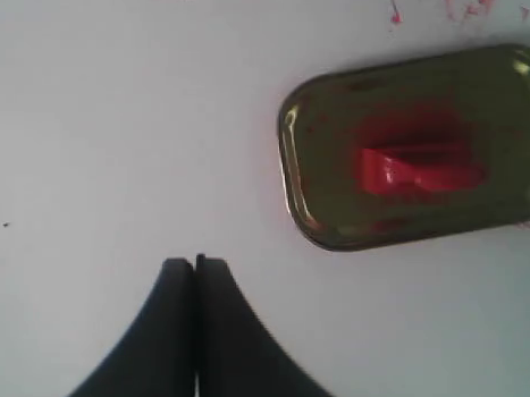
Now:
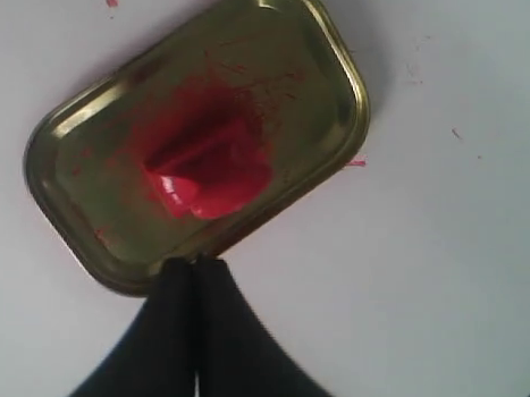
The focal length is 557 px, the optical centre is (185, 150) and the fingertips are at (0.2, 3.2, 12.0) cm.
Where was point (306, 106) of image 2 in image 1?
[514, 160]
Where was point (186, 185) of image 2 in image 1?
[403, 169]
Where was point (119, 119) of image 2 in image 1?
[360, 105]
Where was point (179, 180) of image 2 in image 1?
[399, 164]
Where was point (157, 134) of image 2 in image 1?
[385, 129]
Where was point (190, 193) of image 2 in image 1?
[403, 175]
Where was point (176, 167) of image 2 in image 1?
[397, 154]
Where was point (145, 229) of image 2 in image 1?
[342, 198]
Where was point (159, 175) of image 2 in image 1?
[382, 154]
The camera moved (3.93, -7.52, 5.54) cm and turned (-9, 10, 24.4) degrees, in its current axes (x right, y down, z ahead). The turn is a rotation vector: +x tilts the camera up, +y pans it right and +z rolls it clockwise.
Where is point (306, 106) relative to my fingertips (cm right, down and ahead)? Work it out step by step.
Same point in image 1: (514, 160)
Lens distortion: small
With the camera's turn undone = (514, 160) rotated by (9, -10, -24.4) degrees = (362, -34)
Shift in y = -34 - 106 = -140 px
Pixels from centre = -34 - 150 = -184 px
Depth = (focal length * move down - pixels from centre * move ahead) / shift = (557 * (-7.52) - (-184) * 5.54) / (-140) = (-4188.64 - (-1019.36)) / (-140) = -3169.28 / (-140) = 22.6 cm
Right of the camera = (x - centre x) * depth / focal length = (306 - 185) * 22.6 / 557 = 4.9 cm
Down from the camera = (y - centre y) * depth / focal length = (106 - 150) * 22.6 / 557 = -1.8 cm
From the fingertips = (right, down, depth) - fingertips = (4.9, -1.8, 22.6) - (0.2, 3.2, 12.0) = (4.7, -5.0, 10.6) cm
Between the fingers? no
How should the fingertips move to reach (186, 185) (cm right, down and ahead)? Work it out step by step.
Same point in image 1: (403, 169)
Lens distortion: small
With the camera's turn undone = (403, 169) rotated by (9, -10, -24.4) degrees = (273, 15)
Shift in y = 15 - 185 = -170 px
Pixels from centre = 15 - 150 = -135 px
Depth = (focal length * move down - pixels from centre * move ahead) / shift = (557 * (-7.52) - (-135) * 5.54) / (-170) = (-4188.64 - (-747.9)) / (-170) = -3440.74 / (-170) = 20.2 cm
Right of the camera = (x - centre x) * depth / focal length = (186 - 185) * 20.2 / 557 = 0.0 cm
Down from the camera = (y - centre y) * depth / focal length = (185 - 150) * 20.2 / 557 = 1.3 cm
From the fingertips = (right, down, depth) - fingertips = (0.0, 1.3, 20.2) - (0.2, 3.2, 12.0) = (-0.2, -1.9, 8.2) cm
Between the fingers? no
